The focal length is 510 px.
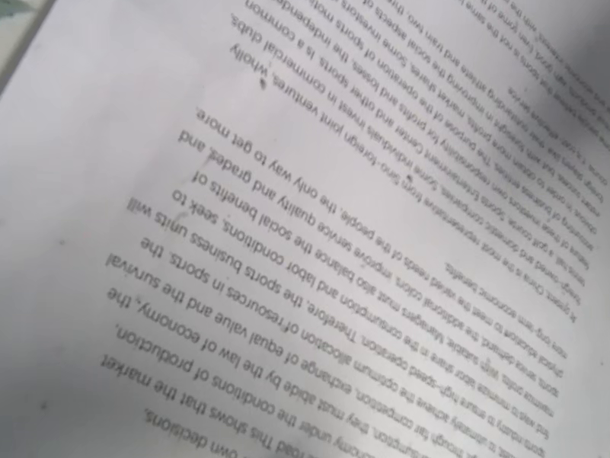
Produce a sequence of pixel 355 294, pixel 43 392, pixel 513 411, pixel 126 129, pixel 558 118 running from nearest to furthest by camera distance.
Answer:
pixel 43 392
pixel 126 129
pixel 355 294
pixel 513 411
pixel 558 118

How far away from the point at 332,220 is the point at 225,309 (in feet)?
0.126

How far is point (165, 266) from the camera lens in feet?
0.374

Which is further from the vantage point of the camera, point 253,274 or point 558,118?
point 558,118

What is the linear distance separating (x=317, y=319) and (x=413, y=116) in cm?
6.5

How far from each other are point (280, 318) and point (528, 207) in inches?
3.93

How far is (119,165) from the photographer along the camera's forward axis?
4.44 inches

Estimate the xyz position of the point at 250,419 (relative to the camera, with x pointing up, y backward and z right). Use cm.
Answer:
(-4.3, -11.8, -1.3)

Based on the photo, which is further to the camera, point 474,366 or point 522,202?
point 522,202

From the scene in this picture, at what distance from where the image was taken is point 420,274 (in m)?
0.154

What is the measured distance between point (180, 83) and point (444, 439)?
0.115 m

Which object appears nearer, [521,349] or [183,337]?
[183,337]

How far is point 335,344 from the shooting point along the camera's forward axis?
0.442 ft

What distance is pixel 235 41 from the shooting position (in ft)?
0.442

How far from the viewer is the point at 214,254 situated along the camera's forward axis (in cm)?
12.1

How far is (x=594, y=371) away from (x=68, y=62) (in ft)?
0.614

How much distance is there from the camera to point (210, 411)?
0.113 metres

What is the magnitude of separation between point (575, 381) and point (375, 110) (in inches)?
4.33

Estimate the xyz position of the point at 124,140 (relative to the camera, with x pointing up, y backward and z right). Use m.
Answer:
(0.018, -0.114, -0.041)

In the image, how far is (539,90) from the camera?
0.642ft

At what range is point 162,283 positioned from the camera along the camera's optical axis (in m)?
0.113

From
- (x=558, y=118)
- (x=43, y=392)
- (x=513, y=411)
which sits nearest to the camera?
(x=43, y=392)

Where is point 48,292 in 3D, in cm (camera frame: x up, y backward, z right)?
(-1.2, -10.0, -5.3)
